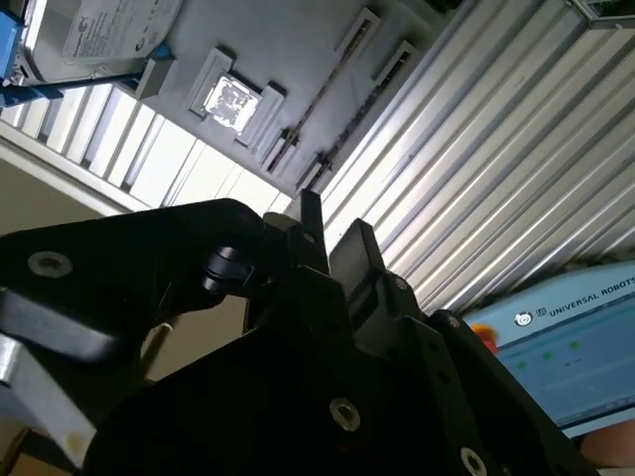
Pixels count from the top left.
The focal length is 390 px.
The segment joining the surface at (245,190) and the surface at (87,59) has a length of 171 millimetres.
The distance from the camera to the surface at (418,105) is 326 millimetres.
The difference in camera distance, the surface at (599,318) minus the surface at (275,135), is 58 millimetres.
